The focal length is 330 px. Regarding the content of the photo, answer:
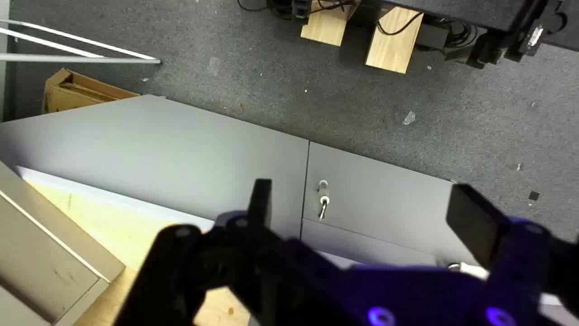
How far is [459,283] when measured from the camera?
0.090 metres

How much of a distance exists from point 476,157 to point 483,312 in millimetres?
1407

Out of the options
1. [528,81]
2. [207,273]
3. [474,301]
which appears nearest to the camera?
[474,301]

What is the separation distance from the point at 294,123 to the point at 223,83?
316 mm

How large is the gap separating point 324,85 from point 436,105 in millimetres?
434

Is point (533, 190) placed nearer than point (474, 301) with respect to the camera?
No

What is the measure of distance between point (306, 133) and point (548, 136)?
0.913 metres

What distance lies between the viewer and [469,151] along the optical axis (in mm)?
1293

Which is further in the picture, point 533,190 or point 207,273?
point 533,190

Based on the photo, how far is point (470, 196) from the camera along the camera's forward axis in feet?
0.464

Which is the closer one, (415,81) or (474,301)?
(474,301)

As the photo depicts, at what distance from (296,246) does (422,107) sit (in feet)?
4.247

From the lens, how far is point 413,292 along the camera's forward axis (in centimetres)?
8.7

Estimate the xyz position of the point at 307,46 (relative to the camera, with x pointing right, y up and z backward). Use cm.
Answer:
(6.1, 43.9, -123.7)

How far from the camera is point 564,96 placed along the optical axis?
4.015 ft

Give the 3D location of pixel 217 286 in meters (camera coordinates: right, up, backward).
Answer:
(-0.026, -0.043, -0.118)

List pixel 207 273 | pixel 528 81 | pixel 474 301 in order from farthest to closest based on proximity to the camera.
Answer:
pixel 528 81 > pixel 207 273 > pixel 474 301

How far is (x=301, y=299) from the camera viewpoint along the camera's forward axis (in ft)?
0.263

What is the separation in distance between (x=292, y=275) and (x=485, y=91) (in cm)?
139.5

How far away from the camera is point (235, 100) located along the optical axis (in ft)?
4.267

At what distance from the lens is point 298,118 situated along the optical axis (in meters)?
1.303

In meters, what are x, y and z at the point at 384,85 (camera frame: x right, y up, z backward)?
(0.351, 0.298, -1.256)

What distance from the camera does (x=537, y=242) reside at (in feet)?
0.344
